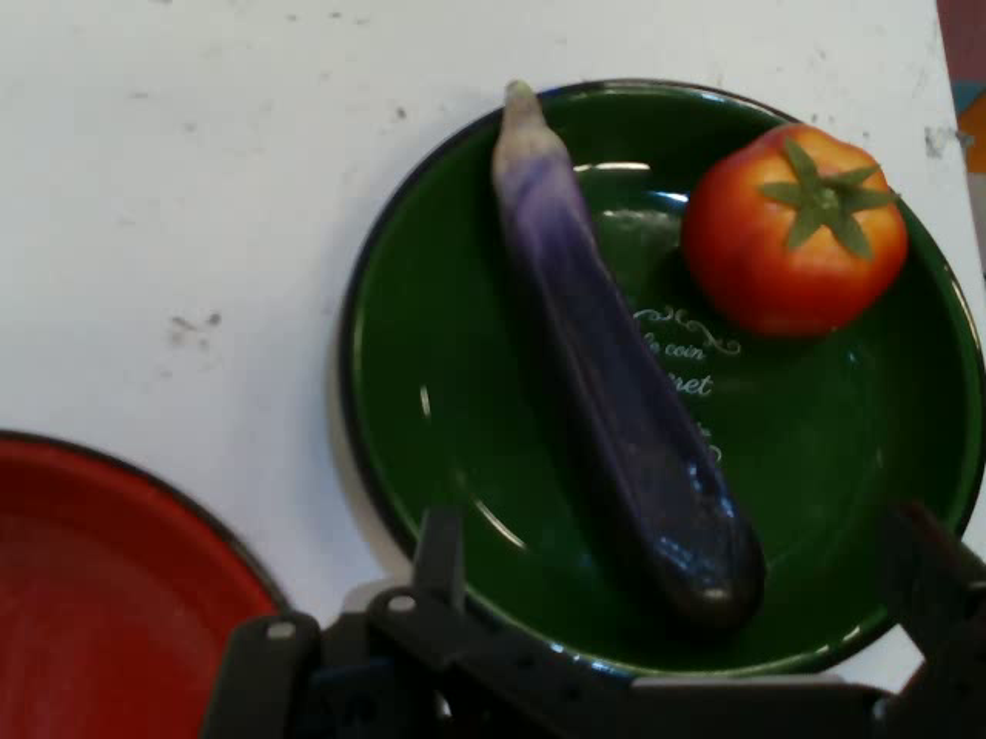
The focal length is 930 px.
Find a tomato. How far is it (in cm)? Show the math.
Pixel: (792, 230)
Endpoints: (742, 149), (846, 322)
Span in the image = √((846 − 742)² + (322 − 149)²) = 202 px
Real span ≈ 7.0 cm
Depth = focal length × real span ÷ span in the image = 930 × 7.0 ÷ 202 = 32.2 cm
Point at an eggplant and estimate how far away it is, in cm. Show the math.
Pixel: (669, 504)
Endpoints: (493, 154), (728, 632)
Span in the image = √((728 − 493)² + (632 − 154)²) = 533 px
Real span ≈ 18.2 cm
Depth = focal length × real span ÷ span in the image = 930 × 18.2 ÷ 533 = 31.8 cm
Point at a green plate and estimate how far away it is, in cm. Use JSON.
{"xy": [829, 430], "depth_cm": 34.8}
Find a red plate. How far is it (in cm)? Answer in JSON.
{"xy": [128, 585], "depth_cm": 29.5}
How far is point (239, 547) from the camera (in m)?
0.282
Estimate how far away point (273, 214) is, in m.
0.362
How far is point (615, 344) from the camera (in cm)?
31.1
